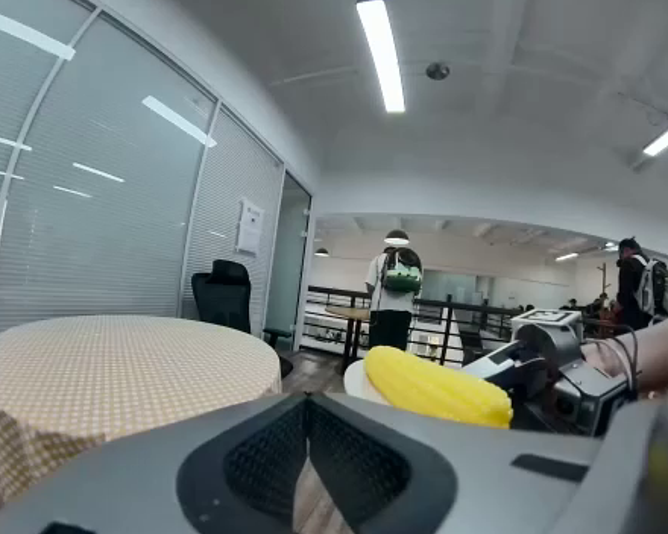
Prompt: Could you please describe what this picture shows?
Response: The picture shows an indoor space with a checkered cloth on a table, a glass partition, a yellow corn cob near a gripper, and people wearing backpacks near a railing.

Prompt: Estimate depth: the corn located at (x=436, y=387). Give it in meters.
Response: Close to 0.17 m.

Prompt: Give me the difference in range between point (x=236, y=260) and point (x=170, y=204), the first being farther. Give it in meters.
Response: The gap is 0.67 m.

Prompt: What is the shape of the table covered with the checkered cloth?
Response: The table has a round top.

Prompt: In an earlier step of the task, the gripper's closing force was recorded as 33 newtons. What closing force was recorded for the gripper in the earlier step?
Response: The recorded closing force was 33 newtons.

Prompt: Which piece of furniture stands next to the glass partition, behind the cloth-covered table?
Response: A black office chair

